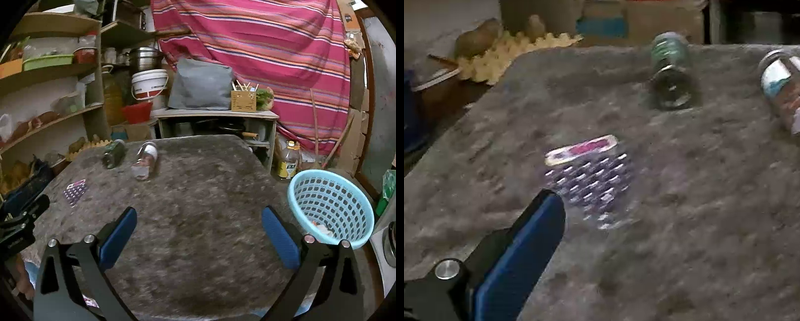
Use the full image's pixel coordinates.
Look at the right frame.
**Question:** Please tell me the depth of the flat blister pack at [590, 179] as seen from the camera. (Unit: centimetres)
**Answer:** ~31.7 centimetres

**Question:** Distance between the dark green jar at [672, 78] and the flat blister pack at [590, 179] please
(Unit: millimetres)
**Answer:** ~165 millimetres

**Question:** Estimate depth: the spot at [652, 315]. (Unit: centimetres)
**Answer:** ~21.0 centimetres

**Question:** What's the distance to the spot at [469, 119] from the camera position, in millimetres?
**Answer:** ~457 millimetres

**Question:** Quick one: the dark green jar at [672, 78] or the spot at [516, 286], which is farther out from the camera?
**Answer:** The dark green jar at [672, 78]

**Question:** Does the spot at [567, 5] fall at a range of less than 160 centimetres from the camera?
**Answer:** Yep

